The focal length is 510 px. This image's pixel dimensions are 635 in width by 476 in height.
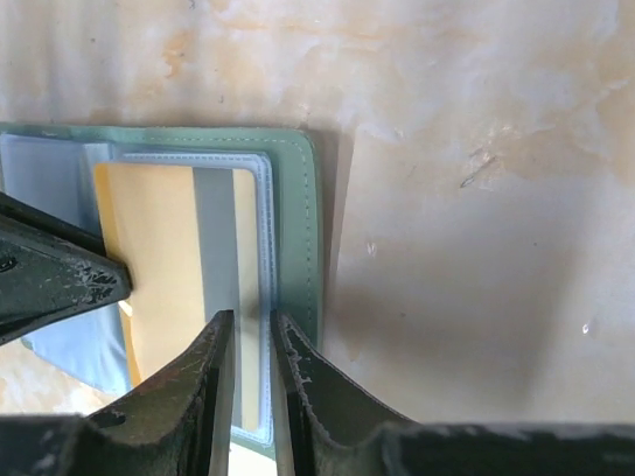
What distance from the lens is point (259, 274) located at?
0.147 meters

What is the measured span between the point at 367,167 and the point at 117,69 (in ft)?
0.326

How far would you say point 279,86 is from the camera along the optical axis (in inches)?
5.58

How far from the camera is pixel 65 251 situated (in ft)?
0.485

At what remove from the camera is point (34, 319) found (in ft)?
0.495

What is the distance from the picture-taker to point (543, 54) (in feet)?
0.364

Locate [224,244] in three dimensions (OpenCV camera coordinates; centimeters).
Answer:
(-2.8, 0.2, 15.0)

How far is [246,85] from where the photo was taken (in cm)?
14.7

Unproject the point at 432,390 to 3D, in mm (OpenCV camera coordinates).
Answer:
(30, 40, 134)

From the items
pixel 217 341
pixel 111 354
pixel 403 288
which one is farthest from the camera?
pixel 111 354

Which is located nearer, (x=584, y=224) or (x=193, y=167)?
(x=584, y=224)

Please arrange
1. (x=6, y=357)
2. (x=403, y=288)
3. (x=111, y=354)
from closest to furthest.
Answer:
(x=403, y=288) < (x=111, y=354) < (x=6, y=357)

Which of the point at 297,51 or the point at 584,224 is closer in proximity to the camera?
the point at 584,224

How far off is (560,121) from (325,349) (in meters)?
0.084

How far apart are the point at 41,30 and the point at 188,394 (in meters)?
0.174

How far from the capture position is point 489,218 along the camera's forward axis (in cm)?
12.1

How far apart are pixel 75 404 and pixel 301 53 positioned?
183 mm

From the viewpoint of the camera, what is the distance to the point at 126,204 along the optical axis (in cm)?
16.1

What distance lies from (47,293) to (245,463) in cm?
8.8

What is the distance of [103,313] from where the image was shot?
0.181m

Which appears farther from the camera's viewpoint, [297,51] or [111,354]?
[111,354]

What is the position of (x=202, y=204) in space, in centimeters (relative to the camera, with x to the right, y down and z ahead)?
(-3.5, -1.0, 14.9)

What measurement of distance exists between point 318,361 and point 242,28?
0.320 ft
